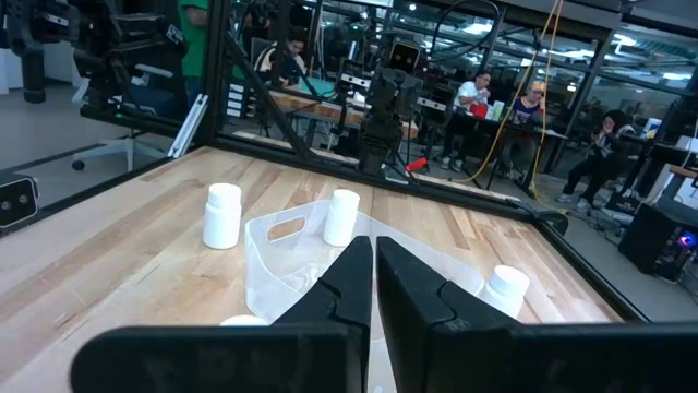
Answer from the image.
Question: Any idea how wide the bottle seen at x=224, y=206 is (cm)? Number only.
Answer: 3.9

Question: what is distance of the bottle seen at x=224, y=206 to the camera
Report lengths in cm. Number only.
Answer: 40.8

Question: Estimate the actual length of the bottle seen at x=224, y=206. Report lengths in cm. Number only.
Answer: 7.7

